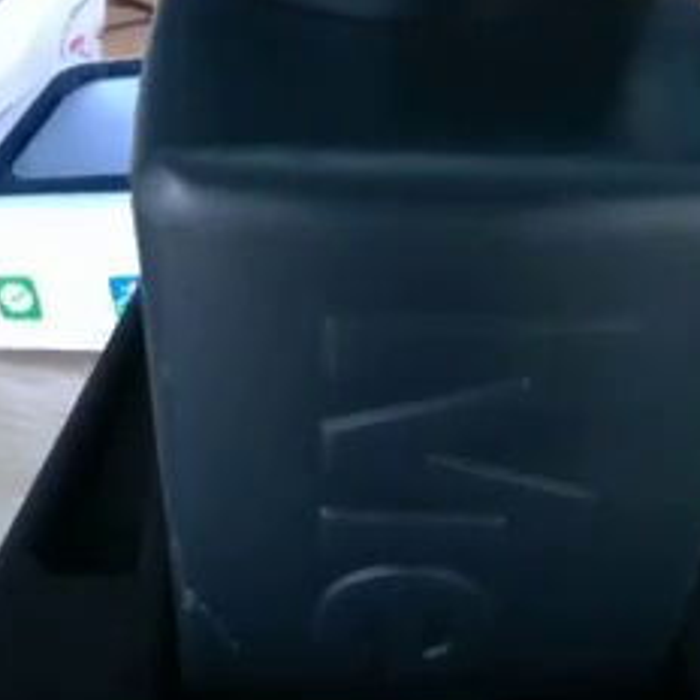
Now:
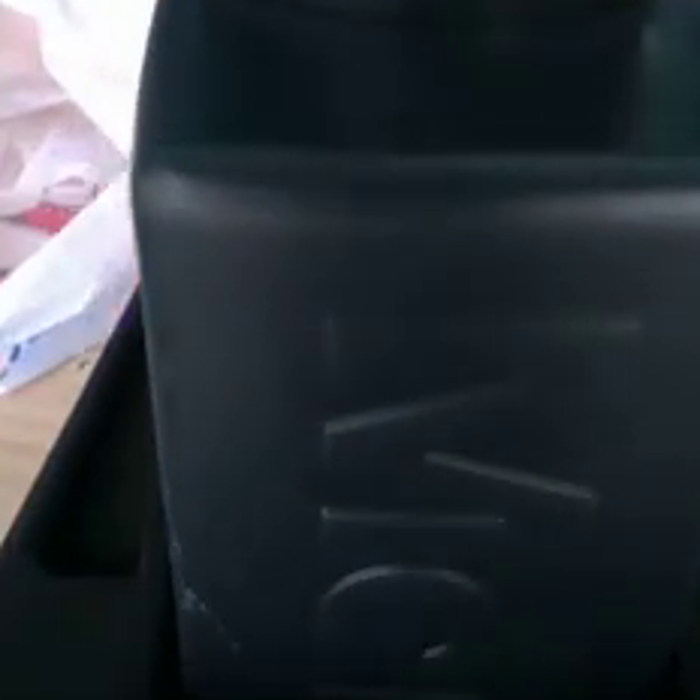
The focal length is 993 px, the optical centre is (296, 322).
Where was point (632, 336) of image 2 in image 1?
on the gripper
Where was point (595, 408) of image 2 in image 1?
on the gripper
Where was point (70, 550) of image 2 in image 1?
on the gripper
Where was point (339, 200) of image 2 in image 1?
on the gripper
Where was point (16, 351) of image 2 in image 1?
out of view
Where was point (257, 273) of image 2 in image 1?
on the gripper
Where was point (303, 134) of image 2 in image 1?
on the gripper
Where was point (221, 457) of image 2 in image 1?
on the gripper
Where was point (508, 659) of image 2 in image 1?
on the gripper
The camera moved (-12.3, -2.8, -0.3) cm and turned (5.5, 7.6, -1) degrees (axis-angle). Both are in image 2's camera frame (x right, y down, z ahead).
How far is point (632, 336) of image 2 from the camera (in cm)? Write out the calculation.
Match in image 1: it moves with the camera, so can't triangulate
Depth by eye ≈ 5.4 cm
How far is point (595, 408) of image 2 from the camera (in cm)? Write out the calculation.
Match in image 1: it moves with the camera, so can't triangulate
Depth by eye ≈ 5.8 cm
